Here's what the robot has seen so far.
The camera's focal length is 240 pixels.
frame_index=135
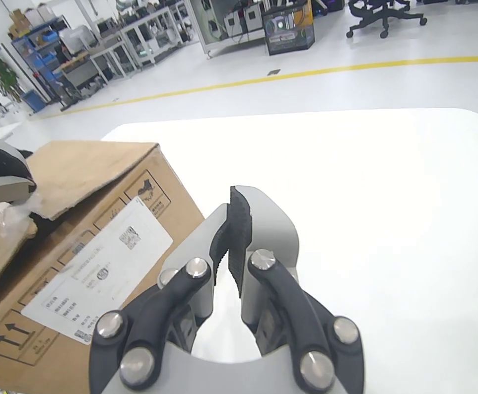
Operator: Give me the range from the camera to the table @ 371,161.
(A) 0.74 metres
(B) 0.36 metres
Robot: (B) 0.36 metres
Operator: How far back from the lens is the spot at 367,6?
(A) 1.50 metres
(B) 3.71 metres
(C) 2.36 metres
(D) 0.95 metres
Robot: (C) 2.36 metres
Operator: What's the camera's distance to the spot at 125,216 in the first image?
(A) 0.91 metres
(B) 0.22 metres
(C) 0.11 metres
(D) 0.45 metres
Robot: (B) 0.22 metres
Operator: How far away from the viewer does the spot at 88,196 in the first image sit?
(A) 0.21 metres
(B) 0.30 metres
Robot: (A) 0.21 metres
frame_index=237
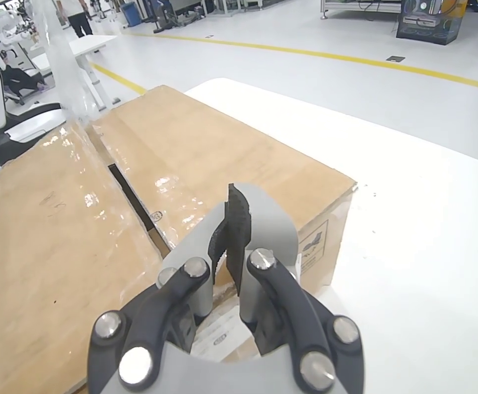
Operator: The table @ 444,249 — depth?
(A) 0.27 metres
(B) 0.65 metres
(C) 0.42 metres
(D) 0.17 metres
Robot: (A) 0.27 metres
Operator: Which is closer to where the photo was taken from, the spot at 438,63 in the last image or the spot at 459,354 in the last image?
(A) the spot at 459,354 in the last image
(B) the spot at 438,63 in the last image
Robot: (A) the spot at 459,354 in the last image
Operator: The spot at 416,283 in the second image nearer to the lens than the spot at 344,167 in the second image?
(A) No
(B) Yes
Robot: (B) Yes
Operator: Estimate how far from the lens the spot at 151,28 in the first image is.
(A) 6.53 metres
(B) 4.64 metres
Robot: (B) 4.64 metres
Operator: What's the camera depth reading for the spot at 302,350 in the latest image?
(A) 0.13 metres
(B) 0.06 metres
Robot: (B) 0.06 metres
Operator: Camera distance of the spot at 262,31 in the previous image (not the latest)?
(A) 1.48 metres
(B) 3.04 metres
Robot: (B) 3.04 metres
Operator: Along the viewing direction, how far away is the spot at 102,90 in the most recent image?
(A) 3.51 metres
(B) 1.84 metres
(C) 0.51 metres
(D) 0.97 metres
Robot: (B) 1.84 metres
